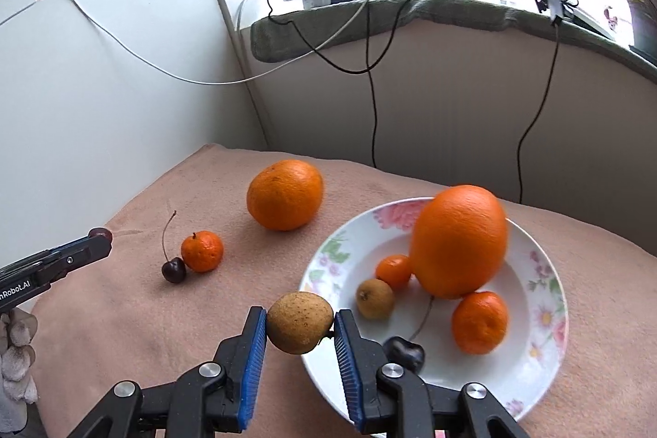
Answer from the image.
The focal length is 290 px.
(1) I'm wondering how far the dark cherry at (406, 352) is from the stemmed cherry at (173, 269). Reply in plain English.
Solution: Straight-line distance, the stemmed cherry at (173, 269) to the dark cherry at (406, 352): 21.1 cm.
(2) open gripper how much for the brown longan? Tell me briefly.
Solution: For the brown longan, the width is 2.9 cm.
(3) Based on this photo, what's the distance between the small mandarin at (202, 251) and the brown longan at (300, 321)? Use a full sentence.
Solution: A string stretched from the small mandarin to the brown longan would measure 15.9 cm.
